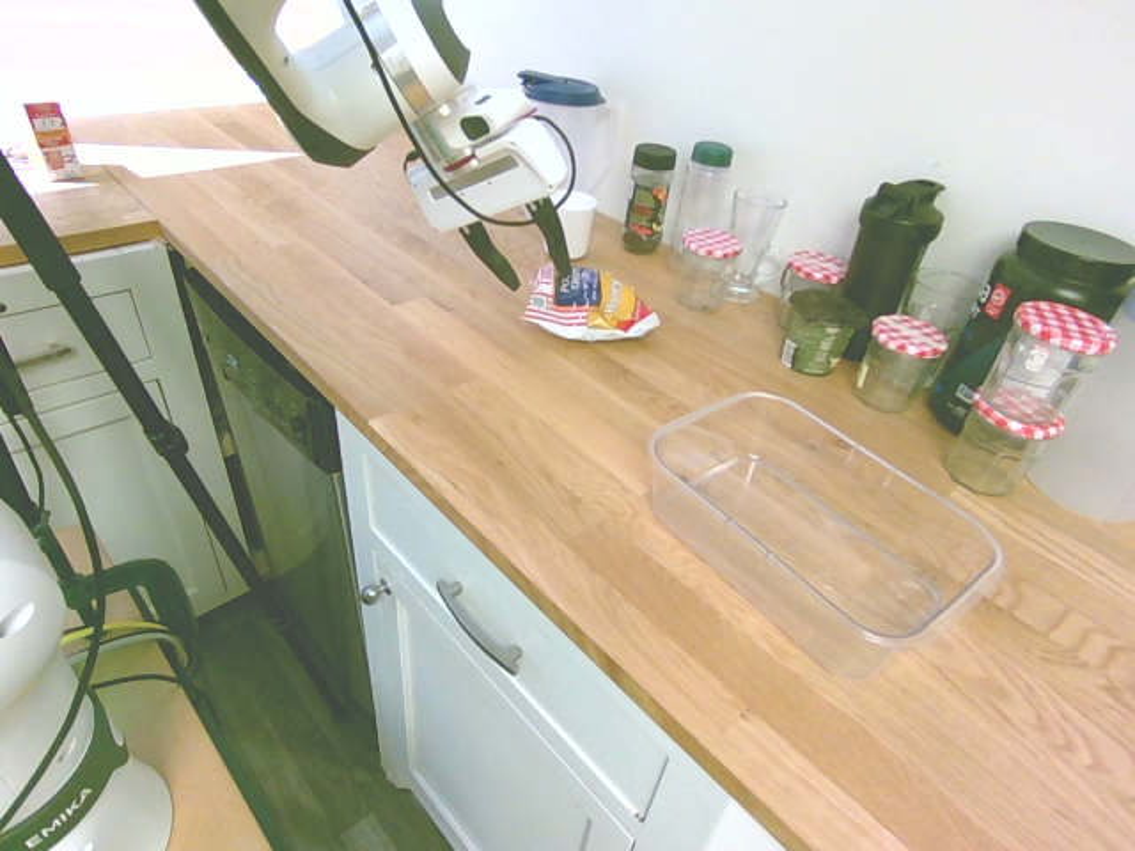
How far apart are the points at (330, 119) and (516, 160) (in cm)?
18.8
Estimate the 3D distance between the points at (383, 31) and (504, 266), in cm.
30.8
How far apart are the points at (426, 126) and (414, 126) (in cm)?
1.5
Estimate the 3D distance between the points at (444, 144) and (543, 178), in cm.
10.8
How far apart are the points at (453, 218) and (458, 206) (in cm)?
2.2
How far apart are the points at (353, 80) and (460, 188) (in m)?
0.194
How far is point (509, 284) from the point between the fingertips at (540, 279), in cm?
4.1
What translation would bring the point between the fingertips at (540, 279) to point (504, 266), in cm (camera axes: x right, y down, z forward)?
-4.4, -1.8, 1.1
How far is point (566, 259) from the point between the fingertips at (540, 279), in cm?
5.2
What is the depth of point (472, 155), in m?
0.727
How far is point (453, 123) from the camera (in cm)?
69.0
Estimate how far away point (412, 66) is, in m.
0.590
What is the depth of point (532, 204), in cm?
74.6
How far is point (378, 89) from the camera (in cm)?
59.5
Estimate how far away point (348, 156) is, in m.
0.637
